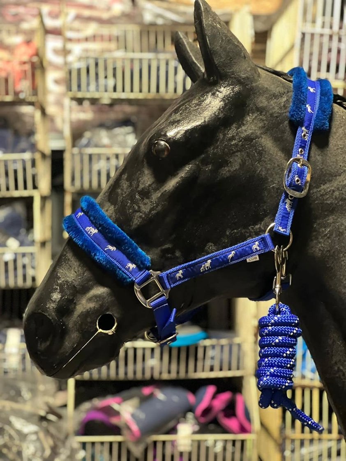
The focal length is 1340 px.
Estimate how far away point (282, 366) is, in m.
2.091
